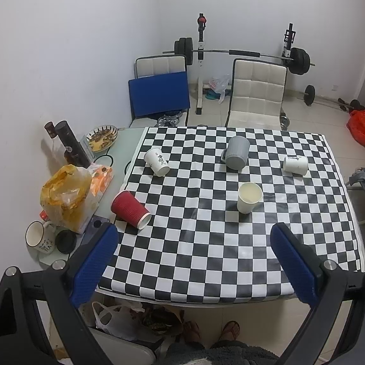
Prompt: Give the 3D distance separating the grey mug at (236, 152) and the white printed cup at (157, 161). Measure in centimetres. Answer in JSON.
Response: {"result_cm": 27.7}

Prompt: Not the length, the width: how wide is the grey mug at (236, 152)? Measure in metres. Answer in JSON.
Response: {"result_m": 0.085}

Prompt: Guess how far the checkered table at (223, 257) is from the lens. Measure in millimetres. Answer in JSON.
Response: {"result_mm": 509}

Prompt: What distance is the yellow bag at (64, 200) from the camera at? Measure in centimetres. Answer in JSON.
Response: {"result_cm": 39.8}

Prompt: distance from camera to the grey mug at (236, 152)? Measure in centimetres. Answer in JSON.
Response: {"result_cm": 67.0}

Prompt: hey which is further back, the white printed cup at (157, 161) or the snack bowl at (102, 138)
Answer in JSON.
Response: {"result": "snack bowl"}

